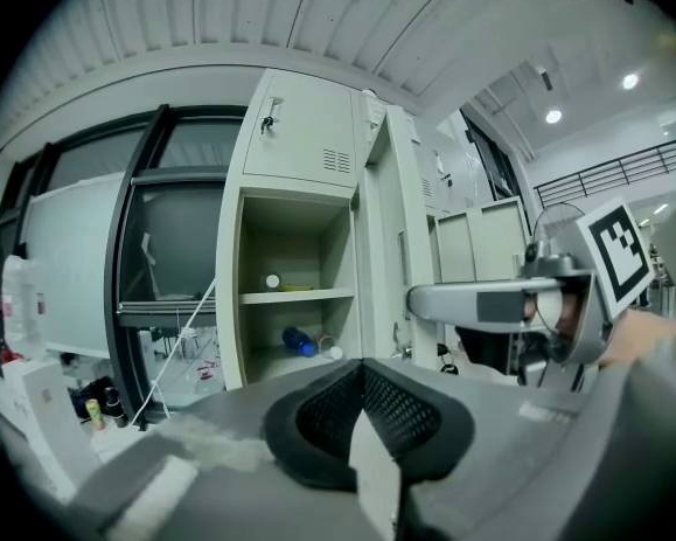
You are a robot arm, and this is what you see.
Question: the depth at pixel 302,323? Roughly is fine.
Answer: 71 centimeters

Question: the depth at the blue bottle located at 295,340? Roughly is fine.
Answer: 56 centimeters

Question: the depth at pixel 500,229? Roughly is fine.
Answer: 36 centimeters

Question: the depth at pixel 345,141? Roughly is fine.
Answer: 41 centimeters

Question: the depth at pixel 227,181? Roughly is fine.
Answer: 30 centimeters

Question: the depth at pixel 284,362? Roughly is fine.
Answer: 49 centimeters

